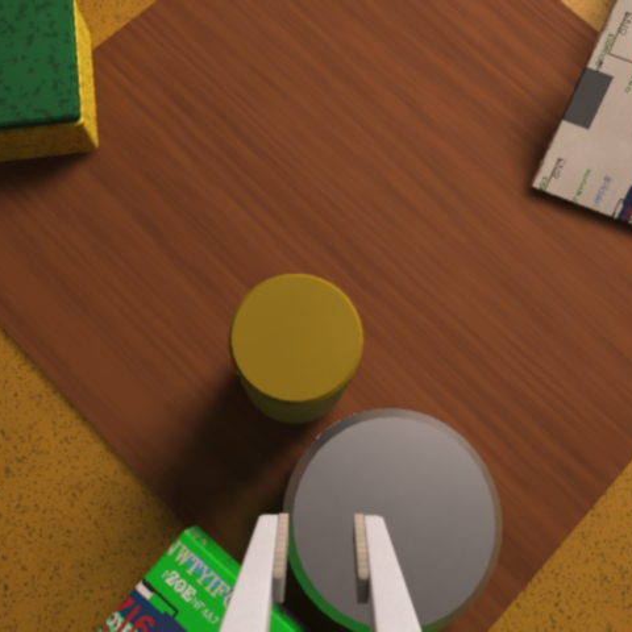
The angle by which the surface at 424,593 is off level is 0°.
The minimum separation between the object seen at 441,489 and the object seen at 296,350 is 0.007 m.
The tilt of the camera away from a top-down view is 14°.
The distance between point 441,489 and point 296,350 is 0.081 m.
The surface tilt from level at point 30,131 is 90°.
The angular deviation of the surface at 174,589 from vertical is 90°.
